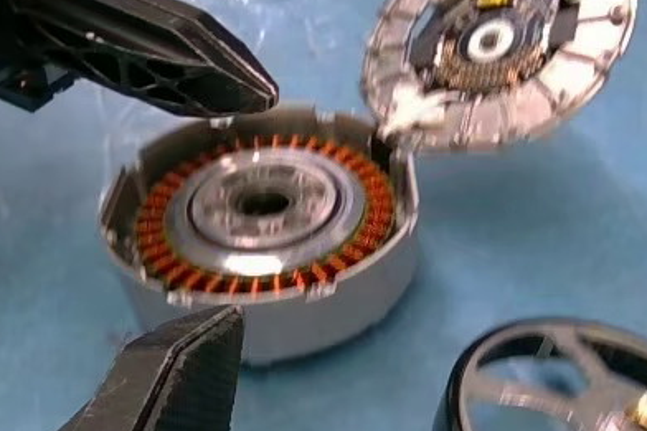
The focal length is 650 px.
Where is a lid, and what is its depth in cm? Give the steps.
Position in the image: (507, 30)
Edges: (363, 69), (636, 3)
Apparent size = sqrt((636 - 363)^2 + (69 - 3)^2) = 281 px
Physical size ≈ 9.2 cm
Distance = focal length * physical size / apparent size = 650 * 9.2 / 281 = 21.3 cm
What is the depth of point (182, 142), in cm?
21.4
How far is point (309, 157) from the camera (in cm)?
21.4
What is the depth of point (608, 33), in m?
0.194
